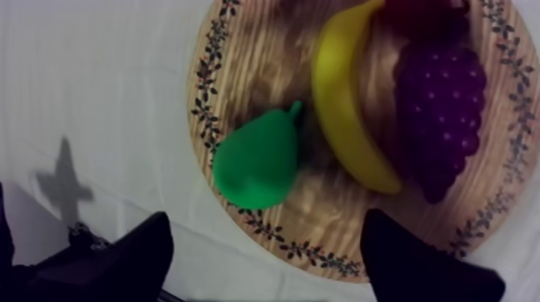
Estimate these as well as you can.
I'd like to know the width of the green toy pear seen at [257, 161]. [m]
0.062 metres

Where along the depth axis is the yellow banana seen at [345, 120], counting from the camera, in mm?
213 millimetres

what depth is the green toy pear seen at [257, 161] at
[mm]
223 millimetres

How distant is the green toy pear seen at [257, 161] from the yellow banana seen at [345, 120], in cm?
6.8 centimetres

